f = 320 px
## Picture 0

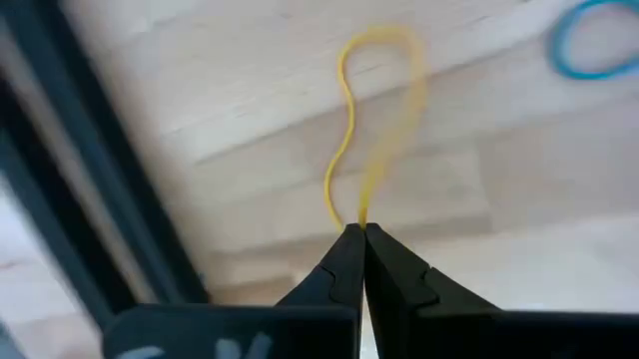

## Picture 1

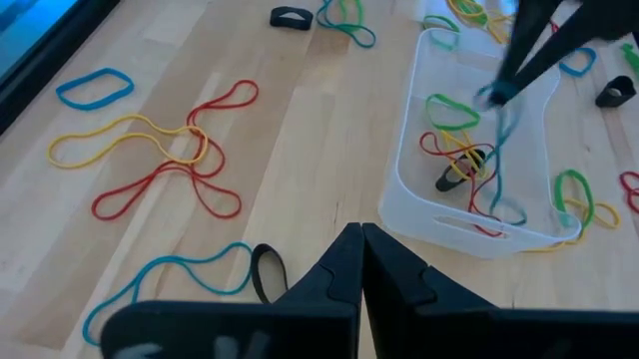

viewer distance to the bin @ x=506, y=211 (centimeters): 31.7
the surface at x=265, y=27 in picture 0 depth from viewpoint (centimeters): 14.9
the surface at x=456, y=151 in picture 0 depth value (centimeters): 15.0
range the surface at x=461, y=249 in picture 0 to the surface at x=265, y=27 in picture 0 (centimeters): 14.4
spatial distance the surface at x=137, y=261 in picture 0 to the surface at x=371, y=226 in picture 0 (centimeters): 15.1
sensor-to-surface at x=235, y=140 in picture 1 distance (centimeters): 32.0
